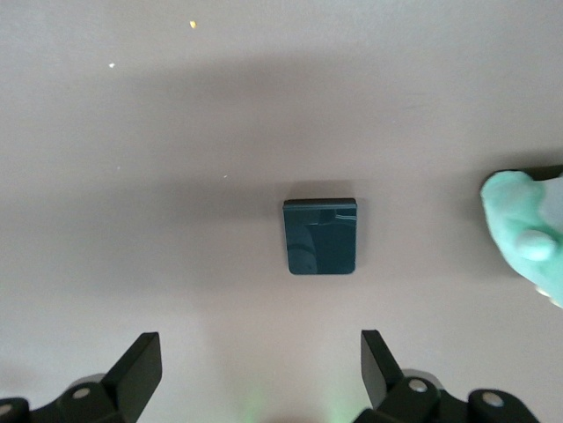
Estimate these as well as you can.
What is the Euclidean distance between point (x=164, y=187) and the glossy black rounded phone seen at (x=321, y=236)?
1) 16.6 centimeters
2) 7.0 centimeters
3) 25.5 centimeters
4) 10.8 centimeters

1

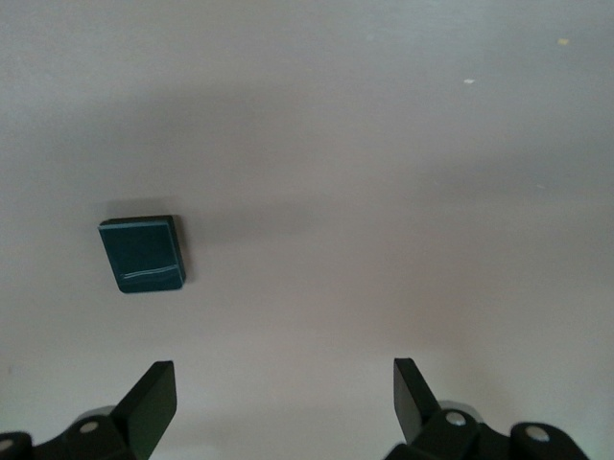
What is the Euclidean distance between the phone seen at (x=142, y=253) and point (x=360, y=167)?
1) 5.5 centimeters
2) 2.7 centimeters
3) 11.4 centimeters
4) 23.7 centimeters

4

